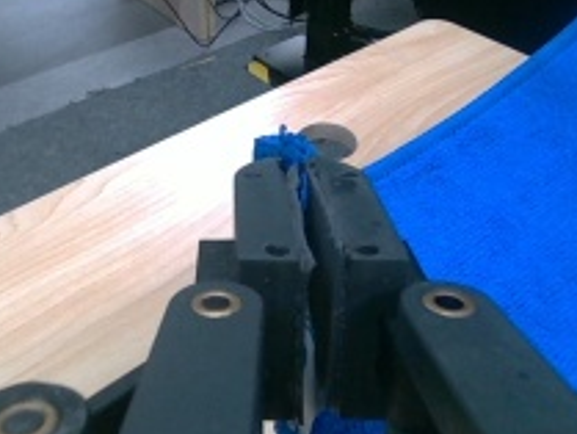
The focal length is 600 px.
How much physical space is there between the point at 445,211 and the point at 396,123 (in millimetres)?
327

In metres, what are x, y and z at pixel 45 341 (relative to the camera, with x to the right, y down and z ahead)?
(-0.143, 0.073, 0.344)

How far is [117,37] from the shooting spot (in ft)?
5.67

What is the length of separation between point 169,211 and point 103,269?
0.216 feet

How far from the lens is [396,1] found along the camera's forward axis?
1.85m

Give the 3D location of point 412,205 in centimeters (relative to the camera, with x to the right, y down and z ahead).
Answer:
(3.9, -0.4, 19.8)

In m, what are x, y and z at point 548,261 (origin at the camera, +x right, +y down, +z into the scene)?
(0.075, 0.013, 0.184)

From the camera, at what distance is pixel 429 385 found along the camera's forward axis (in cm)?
6.6

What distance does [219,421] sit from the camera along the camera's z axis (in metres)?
0.06

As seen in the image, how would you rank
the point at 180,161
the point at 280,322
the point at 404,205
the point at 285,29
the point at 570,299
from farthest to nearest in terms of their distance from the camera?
the point at 285,29 > the point at 180,161 > the point at 404,205 > the point at 570,299 > the point at 280,322

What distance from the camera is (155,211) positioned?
42.4cm

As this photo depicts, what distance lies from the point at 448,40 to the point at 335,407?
1.938ft

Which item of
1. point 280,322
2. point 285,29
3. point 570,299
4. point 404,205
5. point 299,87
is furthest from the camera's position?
point 285,29

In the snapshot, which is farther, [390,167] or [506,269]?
[390,167]

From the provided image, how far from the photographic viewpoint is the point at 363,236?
0.08 meters

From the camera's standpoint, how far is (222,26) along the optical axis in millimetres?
1794

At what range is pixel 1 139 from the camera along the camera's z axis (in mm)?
1362

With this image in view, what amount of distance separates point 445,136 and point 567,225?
49mm

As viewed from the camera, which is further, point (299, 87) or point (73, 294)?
point (299, 87)

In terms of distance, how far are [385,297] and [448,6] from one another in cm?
155.8

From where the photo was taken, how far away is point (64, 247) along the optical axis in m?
0.40

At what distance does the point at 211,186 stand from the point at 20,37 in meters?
1.55

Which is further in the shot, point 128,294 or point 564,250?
point 128,294
